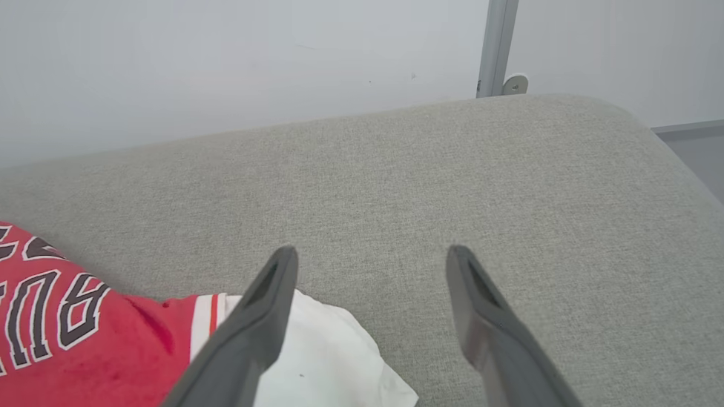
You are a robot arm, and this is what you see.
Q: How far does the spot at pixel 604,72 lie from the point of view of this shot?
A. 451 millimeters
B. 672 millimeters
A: B. 672 millimeters
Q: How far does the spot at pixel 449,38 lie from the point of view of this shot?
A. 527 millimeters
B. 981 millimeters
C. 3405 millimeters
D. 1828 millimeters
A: A. 527 millimeters
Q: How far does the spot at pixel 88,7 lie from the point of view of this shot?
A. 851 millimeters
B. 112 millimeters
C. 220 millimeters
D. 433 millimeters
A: D. 433 millimeters
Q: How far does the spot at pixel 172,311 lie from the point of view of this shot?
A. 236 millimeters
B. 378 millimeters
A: A. 236 millimeters
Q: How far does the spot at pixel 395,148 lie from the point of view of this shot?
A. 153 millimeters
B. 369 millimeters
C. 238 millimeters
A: B. 369 millimeters
